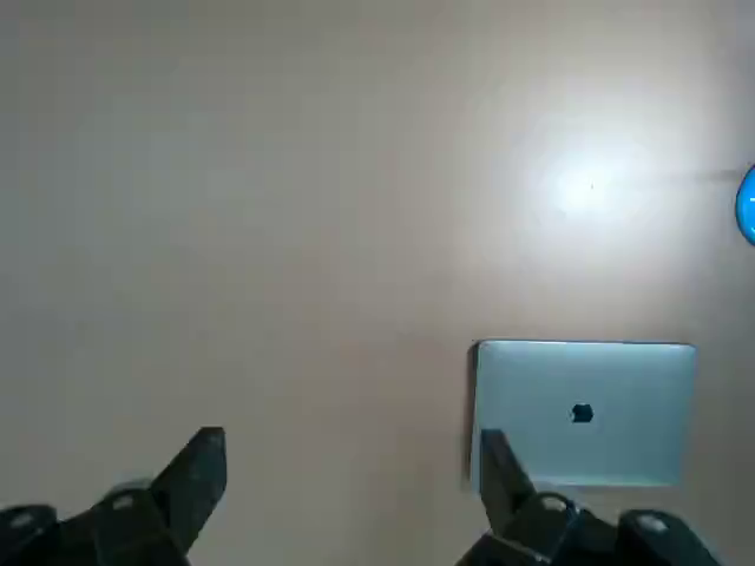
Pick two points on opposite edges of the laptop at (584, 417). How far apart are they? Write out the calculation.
True size ~ 30.2 cm
Opposite edges: (474, 415), (687, 420)
Apparent size = sqrt((687 - 474)**2 + (420 - 415)**2) = 213 px
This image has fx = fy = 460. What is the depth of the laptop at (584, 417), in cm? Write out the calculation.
Distance = focal length * true size / apparent size = 460 * 30.2 / 213 = 65.2 cm
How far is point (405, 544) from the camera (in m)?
0.66
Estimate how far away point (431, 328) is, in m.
0.62
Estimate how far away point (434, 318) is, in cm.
61.9
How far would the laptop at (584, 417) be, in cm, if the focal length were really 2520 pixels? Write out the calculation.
Distance = focal length * true size / apparent size = 2520 * 30.2 / 213 = 357.3 cm
